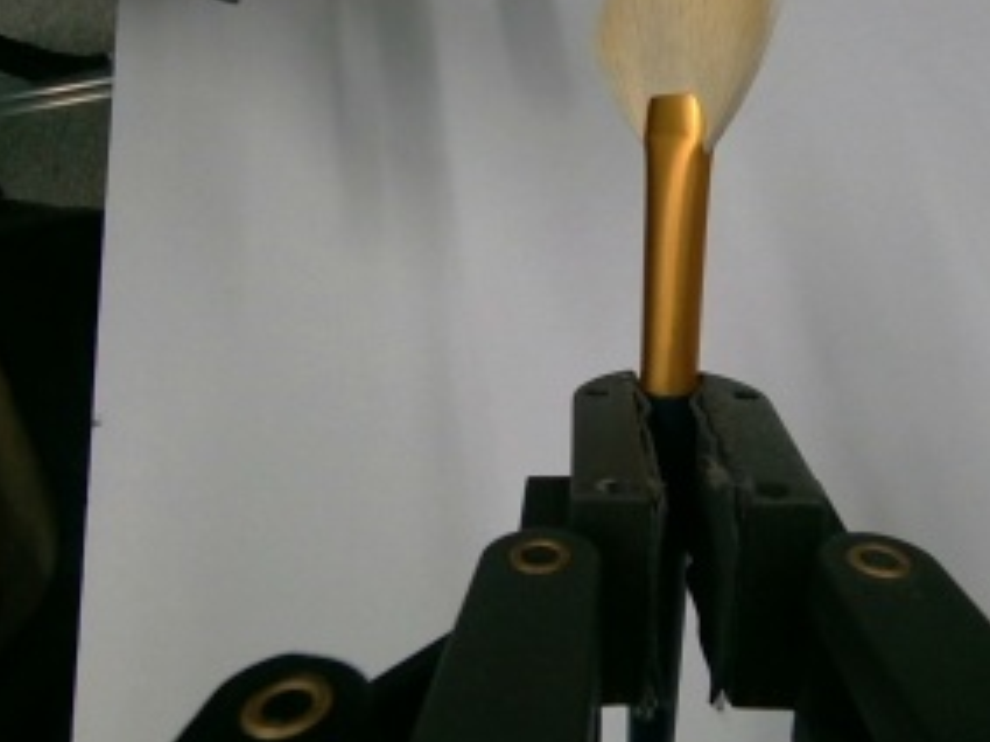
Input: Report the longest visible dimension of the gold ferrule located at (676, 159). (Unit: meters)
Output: Roughly 0.036 m.
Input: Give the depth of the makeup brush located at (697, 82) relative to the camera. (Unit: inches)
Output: Roughly 3.4 in.
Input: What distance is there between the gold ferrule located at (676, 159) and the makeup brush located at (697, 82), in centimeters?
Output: Roughly 0.9 cm.
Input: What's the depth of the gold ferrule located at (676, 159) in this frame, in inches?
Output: Roughly 3.5 in.
